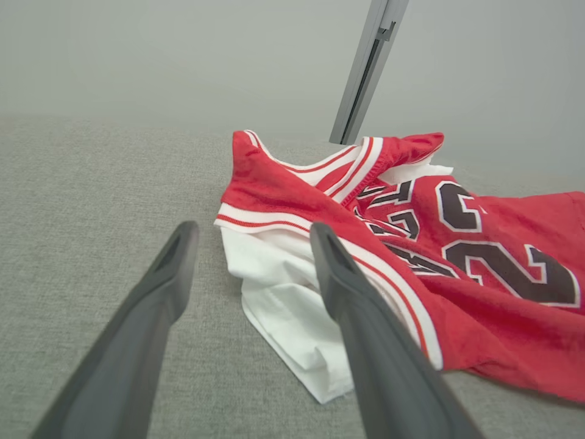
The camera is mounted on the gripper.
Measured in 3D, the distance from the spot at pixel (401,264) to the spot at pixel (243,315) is 9.3 centimeters.
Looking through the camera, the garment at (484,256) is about 22.2 centimeters away.
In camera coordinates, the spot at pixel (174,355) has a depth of 14.5 centimeters.
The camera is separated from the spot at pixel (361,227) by 18.3 centimeters.
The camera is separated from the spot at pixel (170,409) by 12.9 centimeters.
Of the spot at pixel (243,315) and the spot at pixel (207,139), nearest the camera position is the spot at pixel (243,315).
